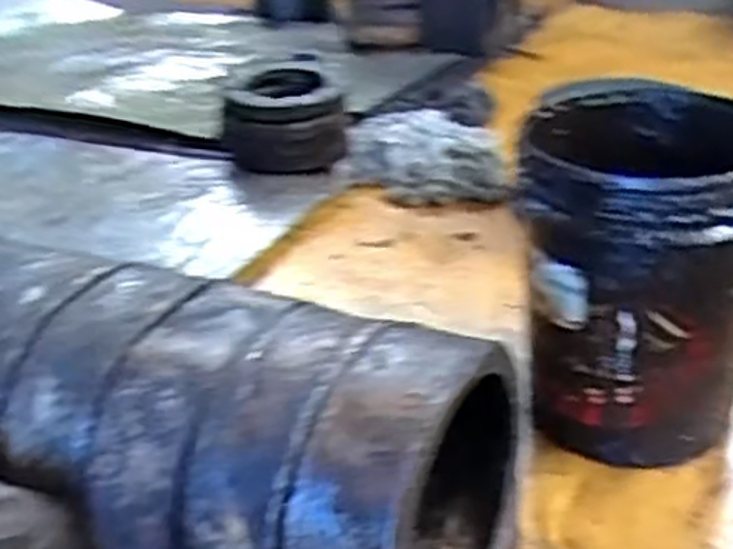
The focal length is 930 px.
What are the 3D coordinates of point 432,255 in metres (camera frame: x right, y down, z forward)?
(0.112, -0.032, 1.581)

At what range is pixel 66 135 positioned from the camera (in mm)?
2231

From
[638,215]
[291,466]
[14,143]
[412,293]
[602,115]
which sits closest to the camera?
[291,466]

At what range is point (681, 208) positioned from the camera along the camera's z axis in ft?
3.01

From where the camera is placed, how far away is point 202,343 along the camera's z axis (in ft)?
2.72

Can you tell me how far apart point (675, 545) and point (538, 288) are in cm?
31.3

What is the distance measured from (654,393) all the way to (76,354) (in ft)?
2.03

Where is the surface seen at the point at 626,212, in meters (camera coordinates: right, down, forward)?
(0.262, -0.062, 0.933)

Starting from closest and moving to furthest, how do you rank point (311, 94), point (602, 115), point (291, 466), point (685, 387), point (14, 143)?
point (291, 466) → point (685, 387) → point (602, 115) → point (311, 94) → point (14, 143)

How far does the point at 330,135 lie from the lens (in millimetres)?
1864

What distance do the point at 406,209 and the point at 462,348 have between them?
0.92m

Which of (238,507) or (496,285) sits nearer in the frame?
(238,507)

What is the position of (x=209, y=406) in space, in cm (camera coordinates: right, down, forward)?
(-12.9, 10.9, 77.4)

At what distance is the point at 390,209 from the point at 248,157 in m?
0.33

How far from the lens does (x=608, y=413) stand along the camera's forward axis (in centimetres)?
106.0

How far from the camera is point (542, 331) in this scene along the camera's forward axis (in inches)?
42.48

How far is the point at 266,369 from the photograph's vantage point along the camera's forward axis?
0.79 m

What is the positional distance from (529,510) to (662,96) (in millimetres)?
537

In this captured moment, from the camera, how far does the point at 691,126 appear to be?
111.1 cm

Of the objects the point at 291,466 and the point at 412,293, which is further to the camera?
the point at 412,293

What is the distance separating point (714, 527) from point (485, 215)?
32.07 inches

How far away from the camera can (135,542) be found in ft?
2.67

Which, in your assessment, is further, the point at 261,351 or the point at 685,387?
the point at 685,387
